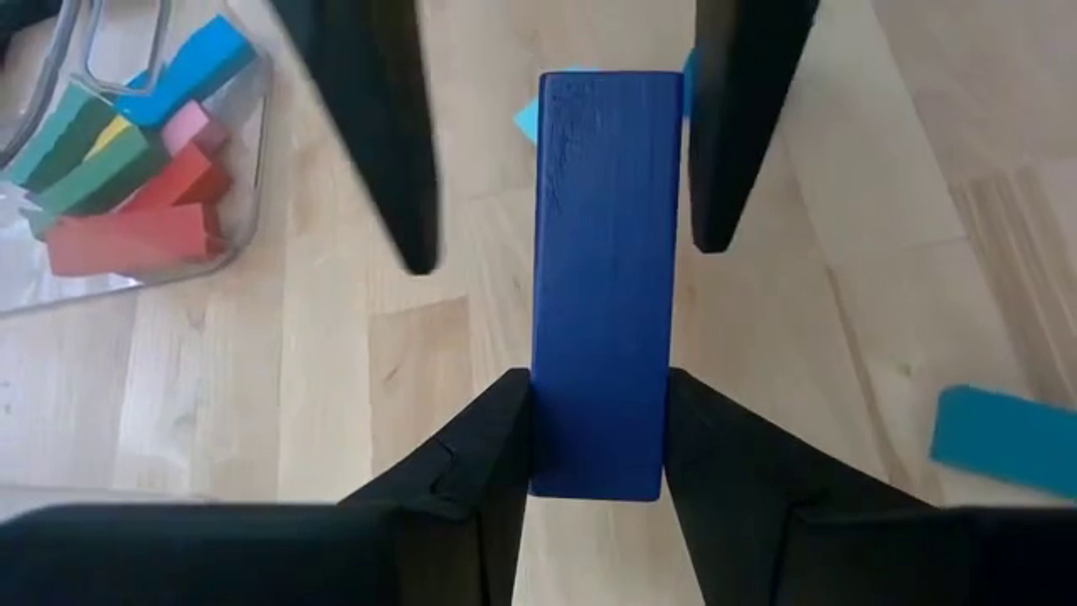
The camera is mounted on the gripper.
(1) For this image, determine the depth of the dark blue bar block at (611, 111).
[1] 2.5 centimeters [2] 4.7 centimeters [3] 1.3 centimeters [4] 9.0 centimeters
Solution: 4
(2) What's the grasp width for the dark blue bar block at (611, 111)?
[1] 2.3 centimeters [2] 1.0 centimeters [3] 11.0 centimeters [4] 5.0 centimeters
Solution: 1
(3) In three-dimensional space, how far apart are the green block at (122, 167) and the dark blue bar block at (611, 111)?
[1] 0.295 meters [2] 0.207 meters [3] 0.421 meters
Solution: 1
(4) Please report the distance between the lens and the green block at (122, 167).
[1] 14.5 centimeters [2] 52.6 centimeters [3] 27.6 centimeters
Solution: 3
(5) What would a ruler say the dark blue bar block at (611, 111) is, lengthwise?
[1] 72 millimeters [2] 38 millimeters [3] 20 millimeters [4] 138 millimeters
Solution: 1
